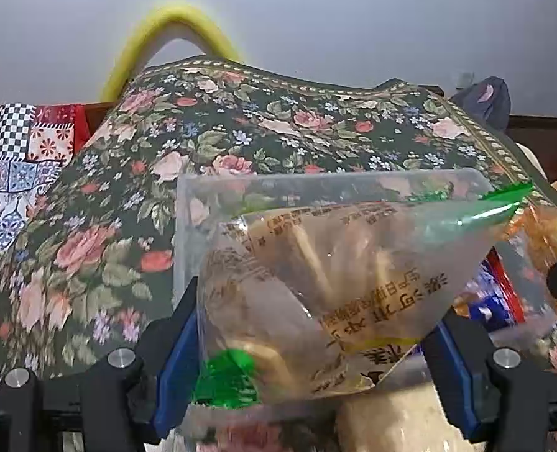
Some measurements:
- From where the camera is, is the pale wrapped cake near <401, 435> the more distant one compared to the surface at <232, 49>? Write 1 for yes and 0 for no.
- 0
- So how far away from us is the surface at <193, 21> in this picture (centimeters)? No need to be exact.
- 118 centimeters.
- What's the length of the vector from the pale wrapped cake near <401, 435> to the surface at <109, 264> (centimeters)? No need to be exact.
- The distance is about 24 centimeters.
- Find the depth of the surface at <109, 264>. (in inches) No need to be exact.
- Depth: 11 inches.
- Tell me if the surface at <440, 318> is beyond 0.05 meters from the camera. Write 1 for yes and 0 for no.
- 1
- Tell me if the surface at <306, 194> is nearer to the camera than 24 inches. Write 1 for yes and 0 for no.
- 1
